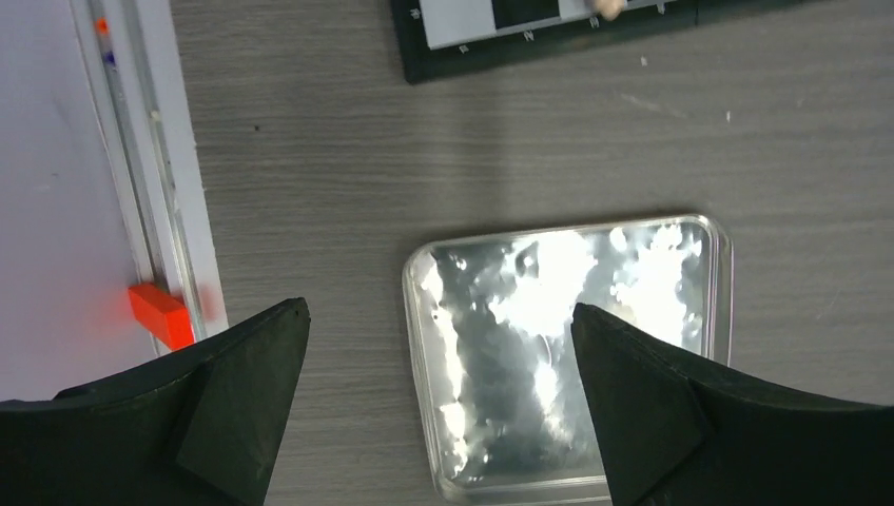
Prompt: The orange block at (160, 314), left of the hand or right of it?
Response: I'd say left.

Prompt: how far do the fingers have to go forward to get to the orange block at (160, 314)
Response: It's 2.7 in.

